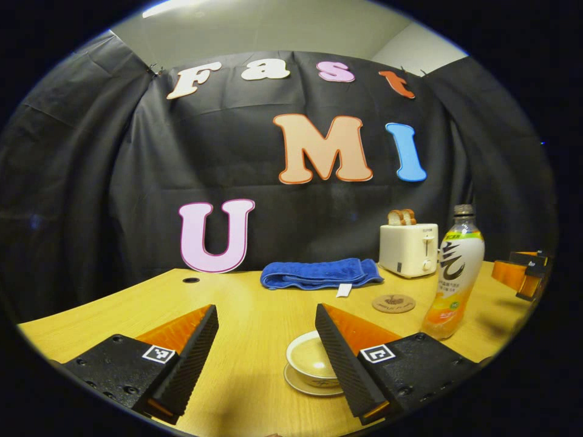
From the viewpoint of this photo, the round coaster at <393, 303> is 311 mm away.
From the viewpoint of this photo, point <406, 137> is 671 mm away.
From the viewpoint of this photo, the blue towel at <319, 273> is 505 mm away.
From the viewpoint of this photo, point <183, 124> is 664 mm away.
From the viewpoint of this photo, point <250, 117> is 647 mm away.
